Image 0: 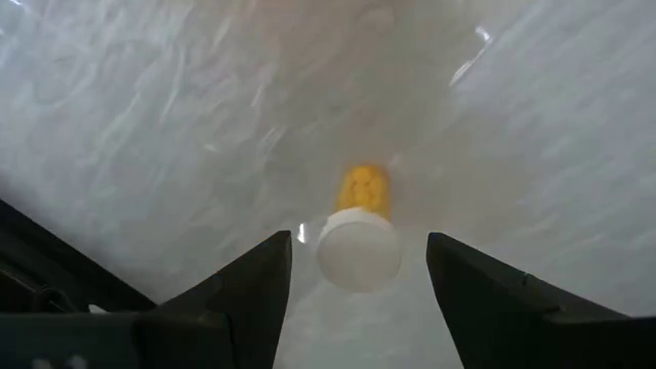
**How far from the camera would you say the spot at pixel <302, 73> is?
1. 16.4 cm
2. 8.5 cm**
1. 16.4 cm

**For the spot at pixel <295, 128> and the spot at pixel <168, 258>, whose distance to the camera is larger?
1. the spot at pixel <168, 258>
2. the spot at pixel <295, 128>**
1. the spot at pixel <168, 258>

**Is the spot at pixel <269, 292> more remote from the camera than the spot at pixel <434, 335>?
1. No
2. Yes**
1. No

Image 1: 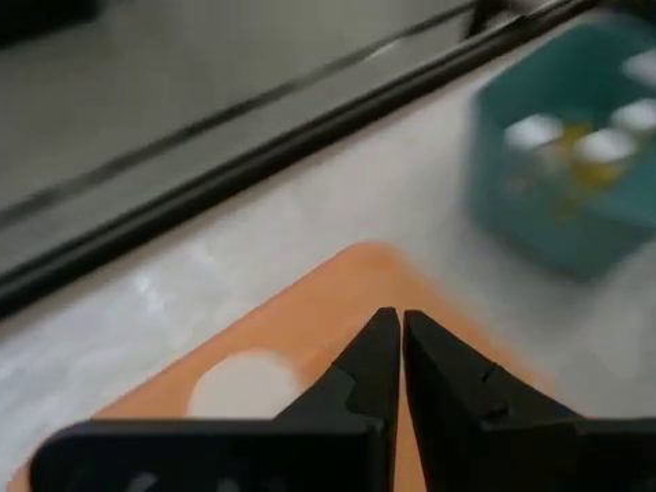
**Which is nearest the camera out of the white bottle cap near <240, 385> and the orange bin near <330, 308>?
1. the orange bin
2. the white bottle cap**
2. the white bottle cap

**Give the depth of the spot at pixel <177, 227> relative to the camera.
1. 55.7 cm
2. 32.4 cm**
2. 32.4 cm

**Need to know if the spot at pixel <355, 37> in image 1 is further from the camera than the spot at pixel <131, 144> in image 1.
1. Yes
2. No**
1. Yes

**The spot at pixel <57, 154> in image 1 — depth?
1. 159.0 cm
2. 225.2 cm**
1. 159.0 cm

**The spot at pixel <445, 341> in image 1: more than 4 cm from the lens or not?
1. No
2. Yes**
2. Yes

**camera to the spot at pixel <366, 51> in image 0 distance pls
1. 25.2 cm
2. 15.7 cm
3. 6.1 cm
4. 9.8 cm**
2. 15.7 cm

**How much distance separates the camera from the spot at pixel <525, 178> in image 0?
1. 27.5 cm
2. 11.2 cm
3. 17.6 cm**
3. 17.6 cm

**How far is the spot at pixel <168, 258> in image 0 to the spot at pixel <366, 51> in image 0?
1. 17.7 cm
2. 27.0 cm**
1. 17.7 cm

